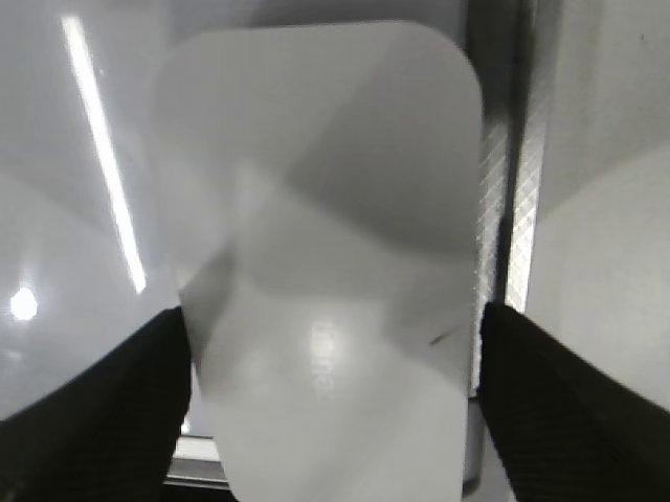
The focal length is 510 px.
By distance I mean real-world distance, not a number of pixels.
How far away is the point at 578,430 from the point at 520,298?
0.213 ft

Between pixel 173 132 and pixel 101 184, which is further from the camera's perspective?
pixel 101 184

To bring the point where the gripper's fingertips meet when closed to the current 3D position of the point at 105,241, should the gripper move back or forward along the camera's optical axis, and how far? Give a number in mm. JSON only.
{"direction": "forward", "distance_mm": 24}

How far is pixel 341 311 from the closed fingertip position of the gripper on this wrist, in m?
0.017

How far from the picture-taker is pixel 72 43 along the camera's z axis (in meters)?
0.121

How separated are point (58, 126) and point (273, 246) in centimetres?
7.0

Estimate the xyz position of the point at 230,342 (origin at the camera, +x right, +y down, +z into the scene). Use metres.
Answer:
(-0.023, 0.024, 0.113)

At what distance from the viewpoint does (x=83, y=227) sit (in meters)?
0.145

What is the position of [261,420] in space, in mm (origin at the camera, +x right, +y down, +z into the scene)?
(-18, 45, 122)

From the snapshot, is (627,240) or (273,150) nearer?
(273,150)

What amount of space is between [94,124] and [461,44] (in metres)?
0.090

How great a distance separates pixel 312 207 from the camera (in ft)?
0.331

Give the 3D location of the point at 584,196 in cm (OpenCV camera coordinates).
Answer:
(6.1, -0.9, 12.8)

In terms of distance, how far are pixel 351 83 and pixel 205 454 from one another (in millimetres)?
141

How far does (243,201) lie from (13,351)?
121 mm

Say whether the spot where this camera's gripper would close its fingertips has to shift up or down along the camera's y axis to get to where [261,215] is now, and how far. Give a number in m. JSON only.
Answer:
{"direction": "up", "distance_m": 0.029}

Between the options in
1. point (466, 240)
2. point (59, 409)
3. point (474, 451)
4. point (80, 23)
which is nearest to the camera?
point (59, 409)

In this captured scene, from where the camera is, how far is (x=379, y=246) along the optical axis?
0.101 m

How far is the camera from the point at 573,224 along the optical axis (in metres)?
0.132

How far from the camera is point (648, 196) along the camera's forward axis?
12.6cm

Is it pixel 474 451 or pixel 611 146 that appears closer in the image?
pixel 611 146

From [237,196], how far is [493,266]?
0.231 ft

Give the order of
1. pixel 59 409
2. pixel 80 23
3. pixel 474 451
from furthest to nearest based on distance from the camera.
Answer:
1. pixel 474 451
2. pixel 80 23
3. pixel 59 409

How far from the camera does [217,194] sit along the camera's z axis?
4.05 inches

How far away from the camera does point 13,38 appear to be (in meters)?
0.123

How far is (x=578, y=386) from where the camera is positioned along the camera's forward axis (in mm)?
83

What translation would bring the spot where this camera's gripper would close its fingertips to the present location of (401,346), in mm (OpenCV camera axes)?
(15, -1, -13)
